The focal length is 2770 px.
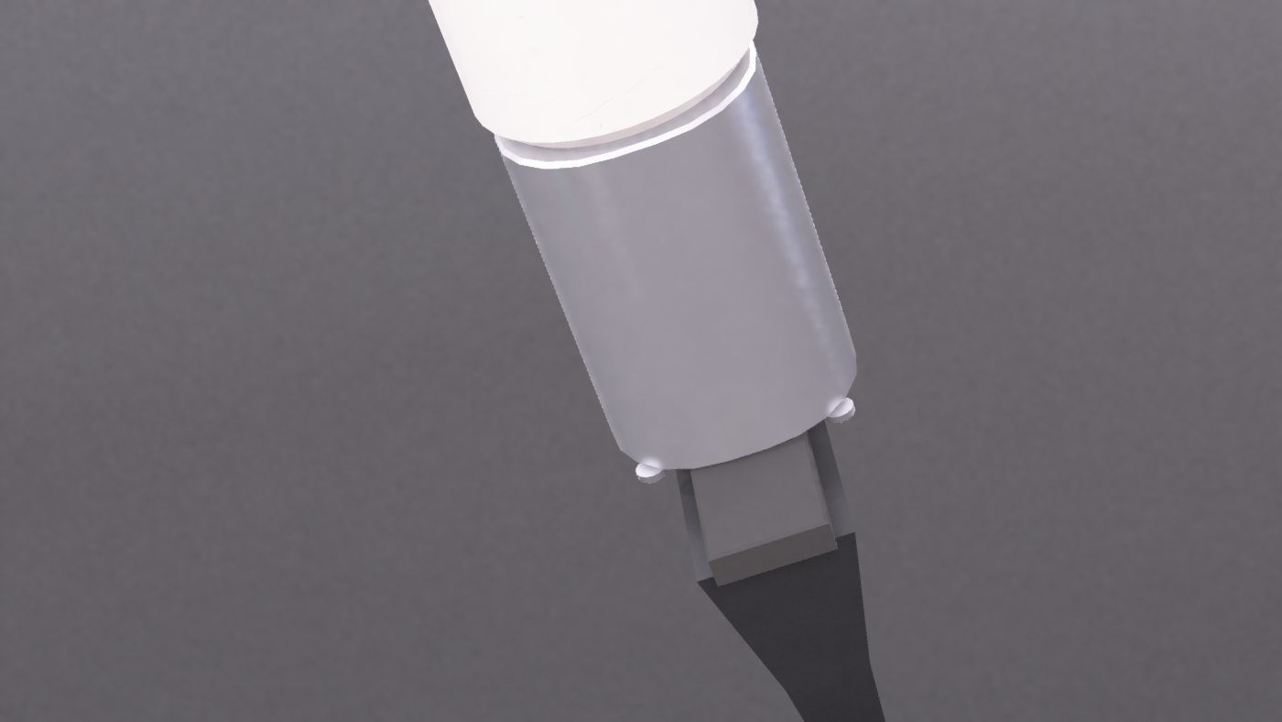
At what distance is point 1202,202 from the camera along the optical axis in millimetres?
1434

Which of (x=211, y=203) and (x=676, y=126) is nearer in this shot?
(x=676, y=126)

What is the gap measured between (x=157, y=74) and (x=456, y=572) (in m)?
0.719

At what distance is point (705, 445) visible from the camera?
422mm

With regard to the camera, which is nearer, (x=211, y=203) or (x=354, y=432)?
(x=354, y=432)

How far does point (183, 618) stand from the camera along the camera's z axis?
1.022 meters

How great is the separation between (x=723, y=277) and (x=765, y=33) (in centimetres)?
135.8

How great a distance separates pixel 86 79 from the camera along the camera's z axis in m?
1.680

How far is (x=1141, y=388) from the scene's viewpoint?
3.958ft

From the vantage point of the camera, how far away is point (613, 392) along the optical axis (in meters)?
0.423

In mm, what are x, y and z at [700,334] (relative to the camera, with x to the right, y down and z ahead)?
(9, -4, 411)

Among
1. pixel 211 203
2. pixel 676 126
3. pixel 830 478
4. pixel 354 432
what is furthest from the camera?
pixel 211 203

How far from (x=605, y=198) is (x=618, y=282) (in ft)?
0.048

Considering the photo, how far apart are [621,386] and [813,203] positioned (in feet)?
3.379

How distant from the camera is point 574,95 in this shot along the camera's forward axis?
389 mm

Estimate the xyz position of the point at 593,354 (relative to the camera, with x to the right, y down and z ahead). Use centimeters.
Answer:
(-0.7, -0.1, 42.0)

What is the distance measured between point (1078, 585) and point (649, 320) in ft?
2.135

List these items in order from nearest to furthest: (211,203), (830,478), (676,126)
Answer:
(676,126), (830,478), (211,203)

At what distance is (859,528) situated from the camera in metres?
1.082

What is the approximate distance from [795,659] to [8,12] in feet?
4.875

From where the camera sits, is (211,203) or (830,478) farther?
(211,203)

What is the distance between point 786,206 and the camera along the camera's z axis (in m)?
0.410

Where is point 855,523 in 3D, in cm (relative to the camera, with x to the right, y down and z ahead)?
(8.4, 6.4, 108.6)
